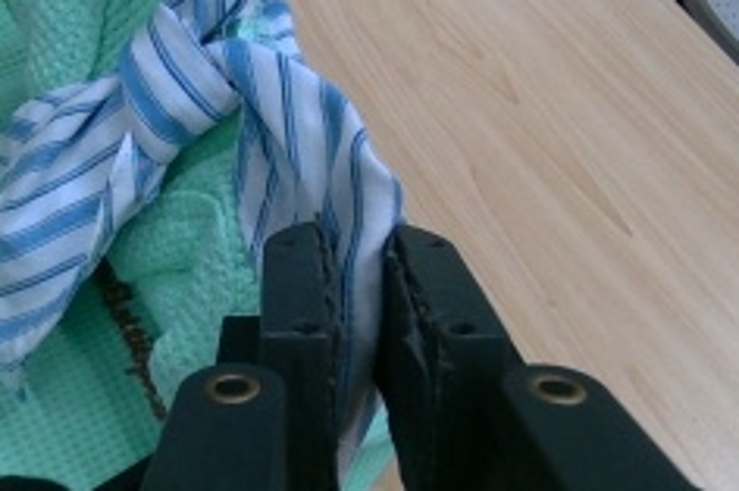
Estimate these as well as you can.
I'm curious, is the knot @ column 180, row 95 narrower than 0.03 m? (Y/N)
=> Y.
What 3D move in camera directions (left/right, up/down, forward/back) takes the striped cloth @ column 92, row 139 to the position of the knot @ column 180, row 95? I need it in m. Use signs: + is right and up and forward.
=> 0.015, 0.005, -0.008
